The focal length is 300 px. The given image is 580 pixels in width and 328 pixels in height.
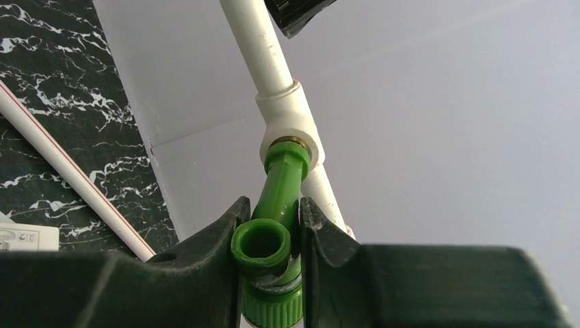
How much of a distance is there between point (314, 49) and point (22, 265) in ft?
2.096

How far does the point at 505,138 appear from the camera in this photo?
586 mm

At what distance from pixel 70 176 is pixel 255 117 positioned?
34.8cm

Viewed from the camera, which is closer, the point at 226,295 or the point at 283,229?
the point at 226,295

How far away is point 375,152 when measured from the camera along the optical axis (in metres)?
0.624

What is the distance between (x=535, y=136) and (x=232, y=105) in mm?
619

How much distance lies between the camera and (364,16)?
592 mm

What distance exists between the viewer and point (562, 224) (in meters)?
0.594

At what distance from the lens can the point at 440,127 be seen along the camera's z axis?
1.967 feet

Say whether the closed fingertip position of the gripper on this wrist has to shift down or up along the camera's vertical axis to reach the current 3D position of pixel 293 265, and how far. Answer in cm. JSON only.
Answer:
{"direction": "down", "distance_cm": 2.1}

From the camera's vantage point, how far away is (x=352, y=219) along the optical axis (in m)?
0.650

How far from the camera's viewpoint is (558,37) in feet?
1.804

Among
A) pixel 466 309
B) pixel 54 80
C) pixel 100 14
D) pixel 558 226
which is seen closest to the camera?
pixel 466 309

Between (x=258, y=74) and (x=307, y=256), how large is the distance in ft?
0.459

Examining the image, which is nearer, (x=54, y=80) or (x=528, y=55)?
(x=54, y=80)

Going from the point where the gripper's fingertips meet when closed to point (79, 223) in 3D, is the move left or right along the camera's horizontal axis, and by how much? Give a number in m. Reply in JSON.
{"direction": "left", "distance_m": 0.312}

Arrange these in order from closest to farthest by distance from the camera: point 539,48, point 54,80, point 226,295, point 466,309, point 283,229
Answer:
point 466,309 → point 226,295 → point 283,229 → point 54,80 → point 539,48

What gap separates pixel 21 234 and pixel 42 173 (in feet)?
0.395

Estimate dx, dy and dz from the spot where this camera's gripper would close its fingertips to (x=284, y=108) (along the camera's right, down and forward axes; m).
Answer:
(0.004, -0.055, 0.041)

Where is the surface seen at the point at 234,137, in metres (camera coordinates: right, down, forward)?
(-0.124, -0.065, 0.654)

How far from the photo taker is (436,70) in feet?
1.925

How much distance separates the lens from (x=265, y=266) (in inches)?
3.74

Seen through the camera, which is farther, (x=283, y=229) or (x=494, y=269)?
(x=283, y=229)

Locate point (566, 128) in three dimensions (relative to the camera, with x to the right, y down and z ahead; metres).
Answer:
(0.535, -0.074, 0.569)

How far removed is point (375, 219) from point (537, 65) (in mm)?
430

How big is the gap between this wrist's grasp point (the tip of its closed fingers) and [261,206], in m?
0.021

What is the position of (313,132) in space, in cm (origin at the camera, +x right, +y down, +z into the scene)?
(1.4, -2.1, 18.4)
